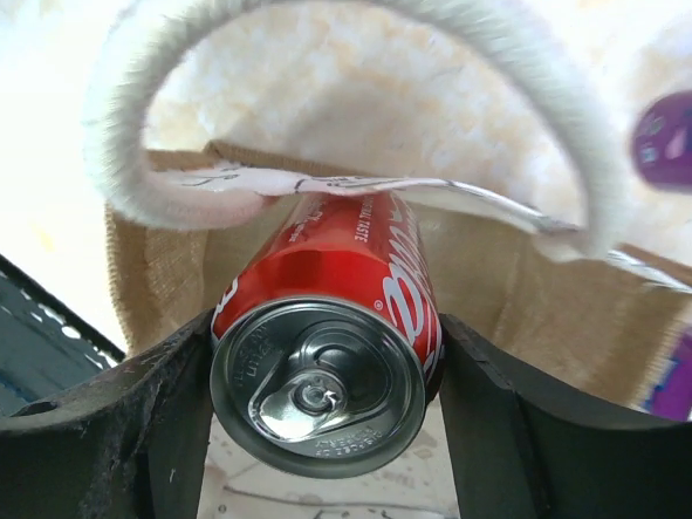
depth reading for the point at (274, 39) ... 0.280 m
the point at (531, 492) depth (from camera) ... 0.070 m
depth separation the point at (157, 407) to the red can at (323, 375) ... 0.024 m
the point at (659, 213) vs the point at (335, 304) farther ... The point at (659, 213)
